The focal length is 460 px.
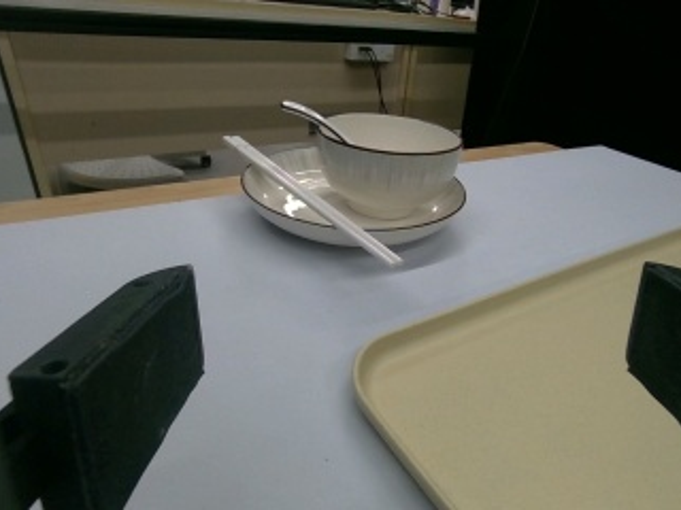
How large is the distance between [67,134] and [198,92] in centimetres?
35.0

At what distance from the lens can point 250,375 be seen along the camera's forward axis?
0.224 meters

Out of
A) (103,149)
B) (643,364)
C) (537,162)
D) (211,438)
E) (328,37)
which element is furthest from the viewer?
(103,149)

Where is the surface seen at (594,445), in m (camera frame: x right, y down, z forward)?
(0.110, 0.083, 0.193)

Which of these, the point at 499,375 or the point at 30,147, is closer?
the point at 499,375

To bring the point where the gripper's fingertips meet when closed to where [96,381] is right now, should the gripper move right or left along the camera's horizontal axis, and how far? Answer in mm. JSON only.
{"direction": "left", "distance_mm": 48}

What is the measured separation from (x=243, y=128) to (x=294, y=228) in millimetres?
1190

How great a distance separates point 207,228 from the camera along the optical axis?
355 mm

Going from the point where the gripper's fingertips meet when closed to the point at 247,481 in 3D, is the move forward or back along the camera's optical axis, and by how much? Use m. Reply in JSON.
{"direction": "forward", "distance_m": 0.063}

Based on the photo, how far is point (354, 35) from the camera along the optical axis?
118.4 centimetres

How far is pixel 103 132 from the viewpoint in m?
1.244

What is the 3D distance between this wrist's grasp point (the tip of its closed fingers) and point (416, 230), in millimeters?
206

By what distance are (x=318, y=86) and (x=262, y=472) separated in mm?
1420

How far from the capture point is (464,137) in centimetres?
152.6

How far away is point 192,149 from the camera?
1.372 meters

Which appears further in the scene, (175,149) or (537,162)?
(175,149)

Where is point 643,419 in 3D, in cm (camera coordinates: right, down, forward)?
(14.2, 7.7, 20.7)

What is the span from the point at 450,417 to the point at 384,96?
1505mm

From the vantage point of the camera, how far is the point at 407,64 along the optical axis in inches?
60.58

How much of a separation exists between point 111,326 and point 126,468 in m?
0.021

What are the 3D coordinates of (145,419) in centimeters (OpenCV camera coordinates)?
(-3.1, 2.6, 7.4)

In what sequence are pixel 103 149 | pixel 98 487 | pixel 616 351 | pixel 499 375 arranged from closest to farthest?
pixel 98 487 → pixel 499 375 → pixel 616 351 → pixel 103 149

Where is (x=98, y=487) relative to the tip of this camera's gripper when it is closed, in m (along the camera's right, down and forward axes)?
(-0.048, 0.023, -0.050)

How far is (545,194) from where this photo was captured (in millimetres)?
460

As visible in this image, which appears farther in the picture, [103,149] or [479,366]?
[103,149]

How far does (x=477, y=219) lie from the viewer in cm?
39.5

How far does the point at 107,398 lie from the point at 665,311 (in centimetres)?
9.2
